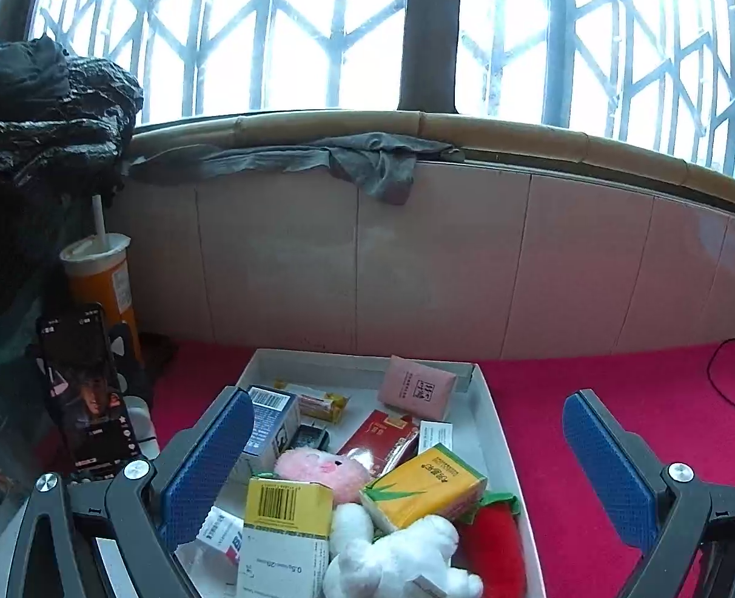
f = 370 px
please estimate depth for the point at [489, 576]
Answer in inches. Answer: 7.5in
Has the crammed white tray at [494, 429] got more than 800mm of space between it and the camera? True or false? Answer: False
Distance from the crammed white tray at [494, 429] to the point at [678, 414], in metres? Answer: 0.281m
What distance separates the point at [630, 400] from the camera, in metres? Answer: 0.384m
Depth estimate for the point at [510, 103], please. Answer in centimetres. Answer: 54.3cm
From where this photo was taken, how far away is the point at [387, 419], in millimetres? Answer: 345mm
